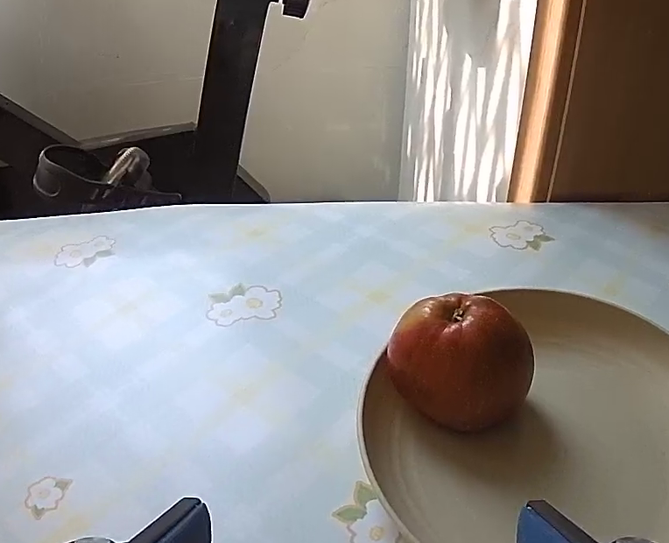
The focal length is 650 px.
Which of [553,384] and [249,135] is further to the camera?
[249,135]

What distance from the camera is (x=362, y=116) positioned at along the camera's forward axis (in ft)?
3.714

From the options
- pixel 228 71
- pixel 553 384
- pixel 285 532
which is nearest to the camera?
pixel 285 532

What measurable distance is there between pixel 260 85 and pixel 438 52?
0.336 m

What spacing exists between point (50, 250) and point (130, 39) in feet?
2.181

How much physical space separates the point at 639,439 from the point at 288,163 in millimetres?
941

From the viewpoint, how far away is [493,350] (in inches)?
11.10

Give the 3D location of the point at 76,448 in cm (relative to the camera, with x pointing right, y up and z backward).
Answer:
(-13.0, -8.5, -30.2)

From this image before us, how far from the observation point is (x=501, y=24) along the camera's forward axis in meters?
0.608

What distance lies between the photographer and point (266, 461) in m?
0.298

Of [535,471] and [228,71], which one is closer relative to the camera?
[535,471]

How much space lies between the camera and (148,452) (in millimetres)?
302

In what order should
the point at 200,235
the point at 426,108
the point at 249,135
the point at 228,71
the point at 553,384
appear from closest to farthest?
1. the point at 553,384
2. the point at 200,235
3. the point at 228,71
4. the point at 426,108
5. the point at 249,135

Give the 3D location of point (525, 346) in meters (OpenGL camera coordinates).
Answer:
(0.088, -0.033, -0.292)

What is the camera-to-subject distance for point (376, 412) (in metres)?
0.296

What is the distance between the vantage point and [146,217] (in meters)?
0.476

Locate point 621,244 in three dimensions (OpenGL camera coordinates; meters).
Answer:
(0.209, 0.024, -0.449)

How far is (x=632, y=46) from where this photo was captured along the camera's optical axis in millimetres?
453

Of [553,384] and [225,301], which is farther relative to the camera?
[225,301]

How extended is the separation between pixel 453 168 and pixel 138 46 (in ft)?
1.805

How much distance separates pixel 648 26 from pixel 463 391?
346mm

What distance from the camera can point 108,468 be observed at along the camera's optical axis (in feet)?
0.961

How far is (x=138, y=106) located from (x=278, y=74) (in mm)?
239
